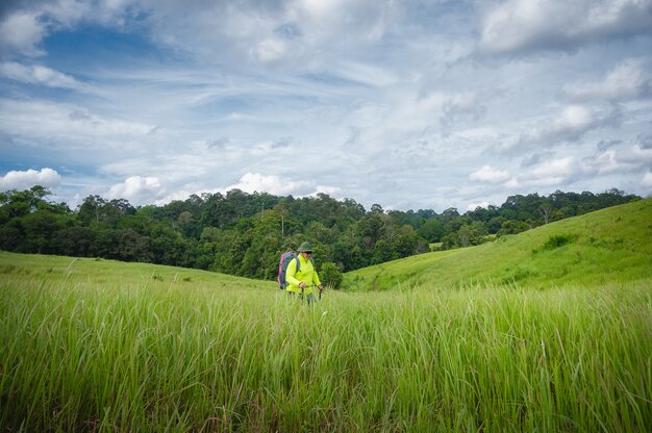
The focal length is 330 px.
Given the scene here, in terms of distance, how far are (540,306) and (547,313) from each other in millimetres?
433

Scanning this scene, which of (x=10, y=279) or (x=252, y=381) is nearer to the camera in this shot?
(x=252, y=381)

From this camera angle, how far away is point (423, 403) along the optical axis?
2.17 meters

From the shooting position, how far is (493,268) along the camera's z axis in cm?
2967

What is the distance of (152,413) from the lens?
188 centimetres

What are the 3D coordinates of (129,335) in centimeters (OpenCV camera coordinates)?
(-147, 89, 244)

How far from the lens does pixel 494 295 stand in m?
3.67

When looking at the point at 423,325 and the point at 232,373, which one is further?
the point at 423,325

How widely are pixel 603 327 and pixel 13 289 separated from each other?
477cm

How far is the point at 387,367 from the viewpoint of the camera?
2555 millimetres

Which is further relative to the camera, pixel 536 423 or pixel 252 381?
pixel 252 381

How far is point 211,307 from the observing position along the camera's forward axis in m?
3.54

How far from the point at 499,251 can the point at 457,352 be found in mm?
35830

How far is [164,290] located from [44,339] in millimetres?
2047

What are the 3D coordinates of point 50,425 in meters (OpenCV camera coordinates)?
(-1.45, 1.10, 1.72)

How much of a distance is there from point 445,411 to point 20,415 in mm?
2417

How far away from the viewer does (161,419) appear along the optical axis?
1.80 metres

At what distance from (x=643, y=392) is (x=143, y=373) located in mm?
2867

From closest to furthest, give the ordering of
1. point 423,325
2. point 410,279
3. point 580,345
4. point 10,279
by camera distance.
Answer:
point 580,345 < point 423,325 < point 10,279 < point 410,279

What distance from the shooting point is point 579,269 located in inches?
882

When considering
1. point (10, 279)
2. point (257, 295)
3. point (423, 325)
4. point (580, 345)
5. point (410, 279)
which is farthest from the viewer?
point (410, 279)

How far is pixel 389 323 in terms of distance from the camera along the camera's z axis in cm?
332

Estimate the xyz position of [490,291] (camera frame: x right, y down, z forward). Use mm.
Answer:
(1822, 839, 3615)
